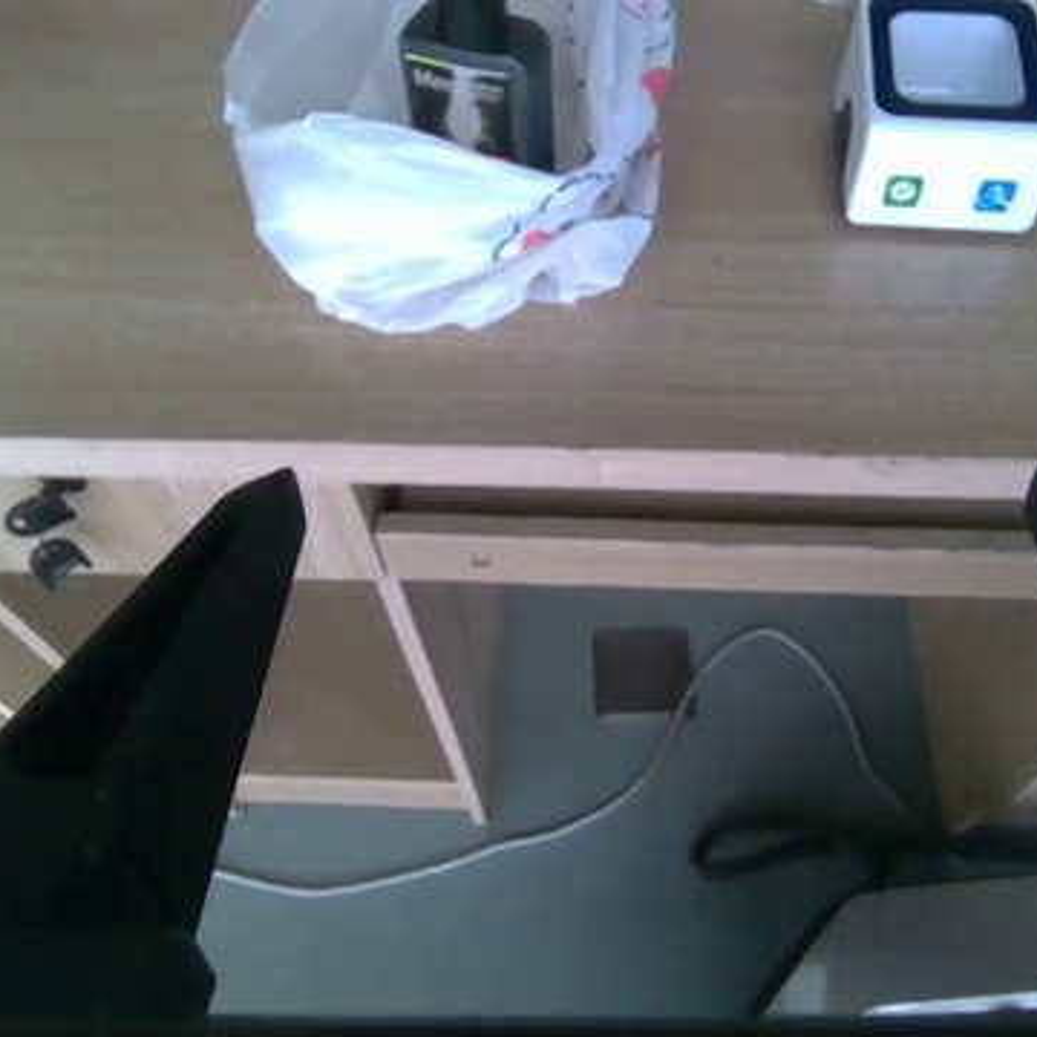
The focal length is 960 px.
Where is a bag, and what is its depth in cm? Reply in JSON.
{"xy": [422, 231], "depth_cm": 40.5}
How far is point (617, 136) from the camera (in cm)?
43.0
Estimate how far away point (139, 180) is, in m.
0.511
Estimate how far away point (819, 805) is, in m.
1.019
